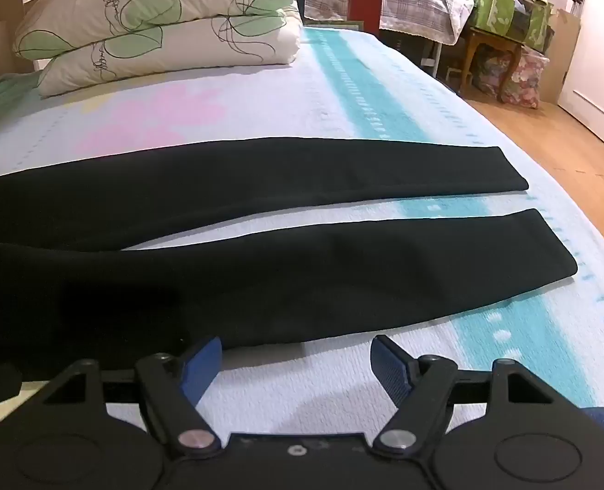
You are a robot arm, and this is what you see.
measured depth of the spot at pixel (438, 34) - 119.9cm
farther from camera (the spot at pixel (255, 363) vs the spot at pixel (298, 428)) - the spot at pixel (255, 363)
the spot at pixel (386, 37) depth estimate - 134.1cm
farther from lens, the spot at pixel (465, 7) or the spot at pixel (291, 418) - the spot at pixel (465, 7)
